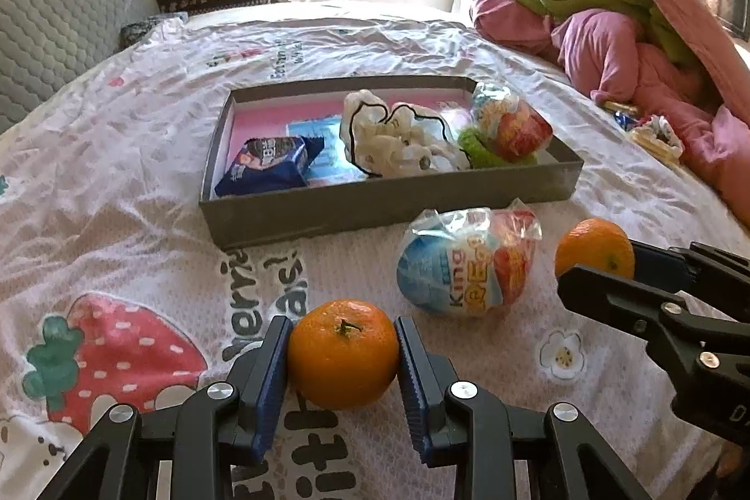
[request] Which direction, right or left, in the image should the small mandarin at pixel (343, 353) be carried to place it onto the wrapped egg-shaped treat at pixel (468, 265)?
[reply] Right
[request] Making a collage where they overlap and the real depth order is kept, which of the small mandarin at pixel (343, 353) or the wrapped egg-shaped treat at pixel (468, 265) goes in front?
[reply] The small mandarin
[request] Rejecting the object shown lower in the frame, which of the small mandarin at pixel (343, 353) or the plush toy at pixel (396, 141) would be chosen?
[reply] The plush toy
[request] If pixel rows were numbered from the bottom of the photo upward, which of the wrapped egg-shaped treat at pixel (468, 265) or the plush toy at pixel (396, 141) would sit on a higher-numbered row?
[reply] The plush toy
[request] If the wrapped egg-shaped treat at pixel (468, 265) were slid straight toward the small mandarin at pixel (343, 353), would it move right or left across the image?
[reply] Left
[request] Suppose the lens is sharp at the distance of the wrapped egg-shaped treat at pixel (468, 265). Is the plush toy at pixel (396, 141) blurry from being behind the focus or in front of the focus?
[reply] Behind the focus
